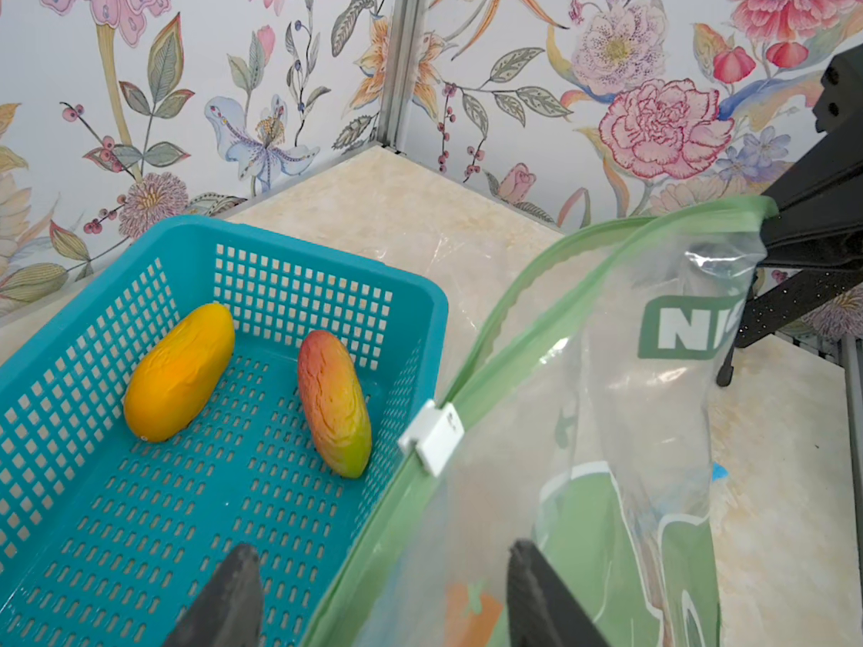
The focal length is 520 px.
1. What depth does the camera see the basket @ (x=296, y=291) at? No need to be exact. Tell me briefly.
About 467 mm.
2. In which lateral direction, left or right, does the basket @ (x=296, y=291) sit relative to the gripper? Tell me briefly.
Left, I think.
